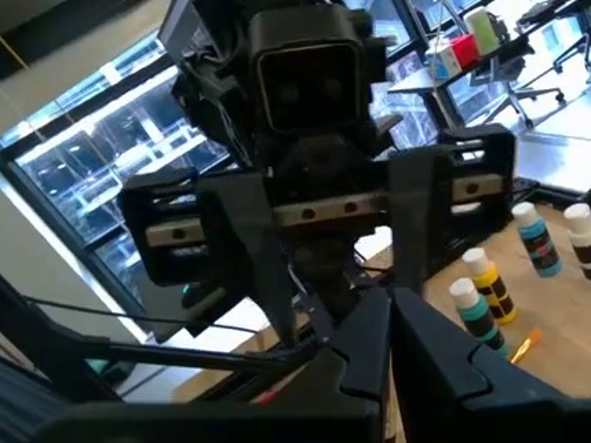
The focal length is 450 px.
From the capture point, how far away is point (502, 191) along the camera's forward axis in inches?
8.27

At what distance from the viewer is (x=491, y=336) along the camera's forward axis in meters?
0.466

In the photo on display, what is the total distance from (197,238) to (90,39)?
3606 mm

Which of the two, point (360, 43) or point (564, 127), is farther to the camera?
point (564, 127)

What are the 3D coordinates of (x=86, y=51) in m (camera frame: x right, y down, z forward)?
(-1.446, -1.187, 3.311)

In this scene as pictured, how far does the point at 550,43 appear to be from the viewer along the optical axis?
3.385 m

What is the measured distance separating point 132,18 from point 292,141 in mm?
3578

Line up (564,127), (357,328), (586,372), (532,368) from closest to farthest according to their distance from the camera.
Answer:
(357,328), (586,372), (532,368), (564,127)

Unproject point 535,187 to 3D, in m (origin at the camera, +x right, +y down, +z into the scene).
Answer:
(0.397, -0.056, 0.694)

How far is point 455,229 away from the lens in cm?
22.7

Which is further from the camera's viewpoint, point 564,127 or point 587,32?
point 587,32

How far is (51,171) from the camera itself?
348.0cm

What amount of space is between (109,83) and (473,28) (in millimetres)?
2538

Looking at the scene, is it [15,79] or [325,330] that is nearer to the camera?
[325,330]

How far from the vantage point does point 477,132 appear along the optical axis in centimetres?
19.9

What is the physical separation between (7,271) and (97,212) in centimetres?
69.0

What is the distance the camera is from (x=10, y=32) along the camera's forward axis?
10.425ft

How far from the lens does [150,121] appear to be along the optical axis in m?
3.507

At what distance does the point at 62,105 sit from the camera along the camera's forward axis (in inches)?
132.88

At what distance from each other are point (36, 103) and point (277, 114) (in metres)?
3.684

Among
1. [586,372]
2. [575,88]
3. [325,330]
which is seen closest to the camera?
[586,372]

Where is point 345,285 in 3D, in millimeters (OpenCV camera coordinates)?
(79, 100, 694)

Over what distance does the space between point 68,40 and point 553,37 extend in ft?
11.946
